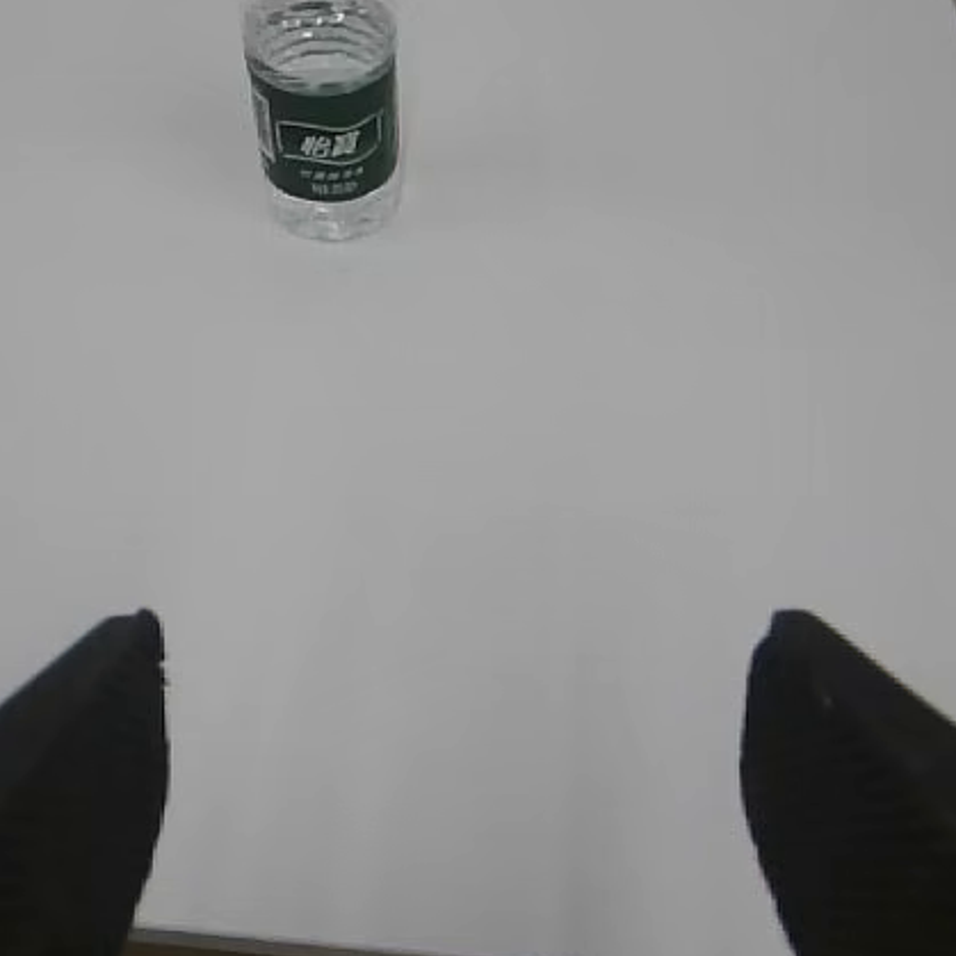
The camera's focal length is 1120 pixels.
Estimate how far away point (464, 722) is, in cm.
35.6
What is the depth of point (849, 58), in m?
0.594
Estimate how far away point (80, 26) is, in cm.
56.4
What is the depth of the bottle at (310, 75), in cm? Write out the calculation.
True size ~ 5.7 cm
Endpoints: (250, 77), (398, 73)
Apparent size = sqrt((398 - 250)**2 + (77 - 73)**2) = 148 px
Distance = focal length * true size / apparent size = 1120 * 5.7 / 148 = 43.1 cm
